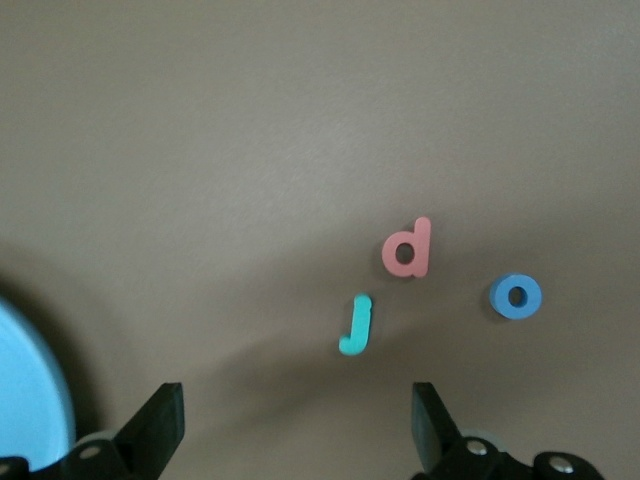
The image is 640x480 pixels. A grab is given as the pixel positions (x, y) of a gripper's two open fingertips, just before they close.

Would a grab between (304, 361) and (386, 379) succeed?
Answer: No

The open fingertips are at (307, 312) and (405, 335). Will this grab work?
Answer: Yes

